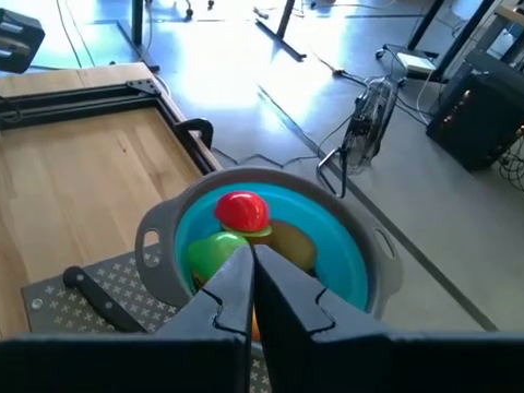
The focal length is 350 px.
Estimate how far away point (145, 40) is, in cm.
280.0
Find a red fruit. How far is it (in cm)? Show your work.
Position in the image: (241, 212)
Opposite edges: (214, 211), (269, 211)
Size in pixels = 269 - 214 = 55 px
Physical size ≈ 5.4 cm
Depth = focal length * physical size / size in pixels = 350 * 5.4 / 55 = 34.4 cm
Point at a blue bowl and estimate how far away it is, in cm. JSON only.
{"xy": [341, 269], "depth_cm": 35.3}
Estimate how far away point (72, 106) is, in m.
0.707
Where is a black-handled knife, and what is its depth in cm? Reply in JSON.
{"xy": [105, 306], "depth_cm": 31.7}
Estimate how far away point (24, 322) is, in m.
0.429
